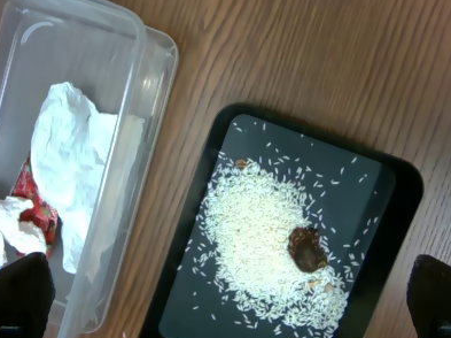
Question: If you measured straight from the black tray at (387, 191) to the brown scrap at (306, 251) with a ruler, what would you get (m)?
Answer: About 0.095m

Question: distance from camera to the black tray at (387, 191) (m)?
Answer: About 0.351m

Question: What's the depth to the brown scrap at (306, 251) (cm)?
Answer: About 35.8cm

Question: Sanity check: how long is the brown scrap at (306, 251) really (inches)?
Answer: About 1.8in

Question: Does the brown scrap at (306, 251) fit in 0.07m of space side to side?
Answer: Yes

